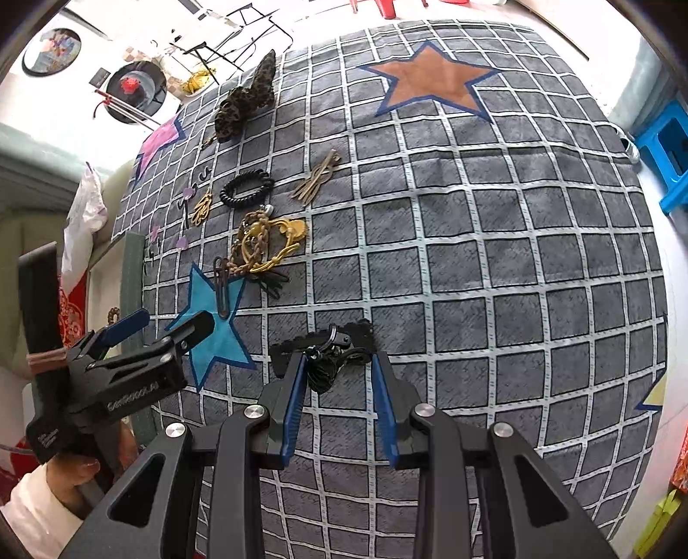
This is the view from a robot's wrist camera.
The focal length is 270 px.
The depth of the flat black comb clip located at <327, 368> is 4.7 inches.
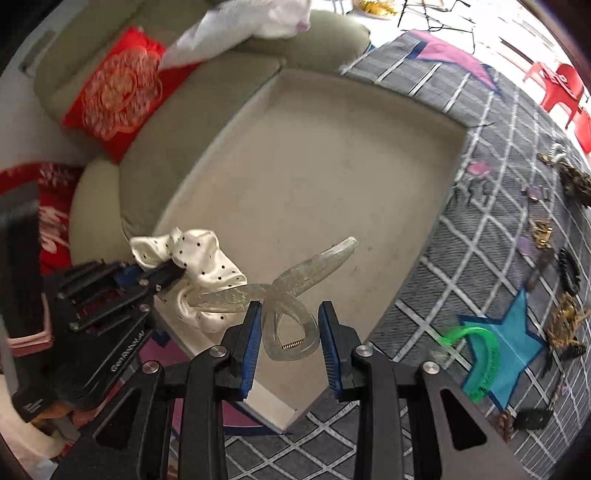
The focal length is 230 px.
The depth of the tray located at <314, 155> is 7.4 inches.
